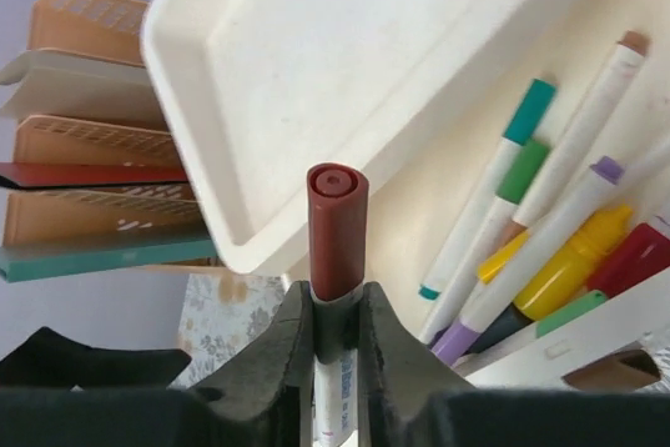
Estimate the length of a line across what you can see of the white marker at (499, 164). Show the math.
Actual size ≈ 12.2 cm
Opposite edges: (424, 297), (546, 82)
Size in pixels = sqrt((546 - 424)^2 + (297 - 82)^2) = 247 px
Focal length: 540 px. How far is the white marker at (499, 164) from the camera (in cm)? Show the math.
Distance = focal length * actual size / size in pixels = 540 * 12.2 / 247 = 26.7 cm
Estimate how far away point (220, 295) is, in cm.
78.1
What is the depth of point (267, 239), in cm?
26.4
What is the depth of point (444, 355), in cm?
23.5
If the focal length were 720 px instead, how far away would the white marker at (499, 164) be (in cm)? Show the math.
Distance = focal length * actual size / size in pixels = 720 * 12.2 / 247 = 35.6 cm
